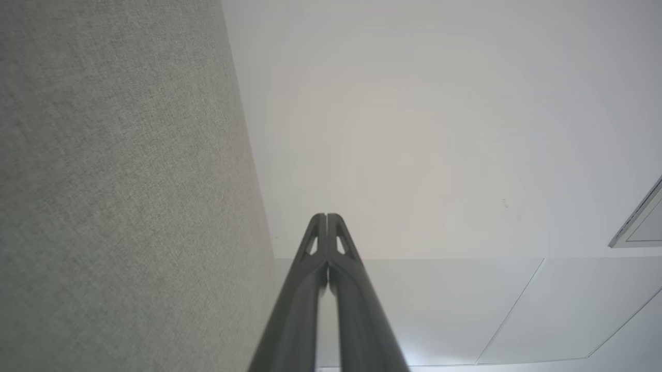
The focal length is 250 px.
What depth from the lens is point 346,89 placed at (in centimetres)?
51.3

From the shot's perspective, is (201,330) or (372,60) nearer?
(201,330)

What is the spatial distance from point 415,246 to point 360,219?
0.584ft

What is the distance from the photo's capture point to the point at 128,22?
0.536 ft

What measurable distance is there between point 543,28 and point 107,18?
58.5 cm

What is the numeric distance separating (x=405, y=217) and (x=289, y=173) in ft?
1.045

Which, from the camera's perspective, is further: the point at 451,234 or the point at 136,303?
the point at 451,234

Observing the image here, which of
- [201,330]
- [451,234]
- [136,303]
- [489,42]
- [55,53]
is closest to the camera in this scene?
[55,53]

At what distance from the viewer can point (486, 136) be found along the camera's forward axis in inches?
20.54

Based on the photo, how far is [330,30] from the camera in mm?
462

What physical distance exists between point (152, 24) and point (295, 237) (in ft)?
2.082

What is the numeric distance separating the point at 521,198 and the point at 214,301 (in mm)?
664

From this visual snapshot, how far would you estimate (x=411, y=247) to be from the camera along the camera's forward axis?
0.711m

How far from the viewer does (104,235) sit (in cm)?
14.6

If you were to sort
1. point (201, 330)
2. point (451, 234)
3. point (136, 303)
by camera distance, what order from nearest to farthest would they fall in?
point (136, 303) → point (201, 330) → point (451, 234)

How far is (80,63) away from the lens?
132 millimetres

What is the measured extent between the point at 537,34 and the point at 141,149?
588 millimetres

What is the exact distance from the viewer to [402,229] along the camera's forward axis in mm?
681

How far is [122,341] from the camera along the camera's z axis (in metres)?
0.155

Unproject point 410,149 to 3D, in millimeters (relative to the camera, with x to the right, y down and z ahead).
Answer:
(179, -65, 559)

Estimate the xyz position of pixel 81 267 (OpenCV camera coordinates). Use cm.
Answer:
(-13.6, 4.9, 13.3)

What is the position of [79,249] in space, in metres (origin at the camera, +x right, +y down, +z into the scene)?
(-0.136, 0.039, 0.132)

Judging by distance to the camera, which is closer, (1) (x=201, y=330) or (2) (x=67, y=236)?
(2) (x=67, y=236)
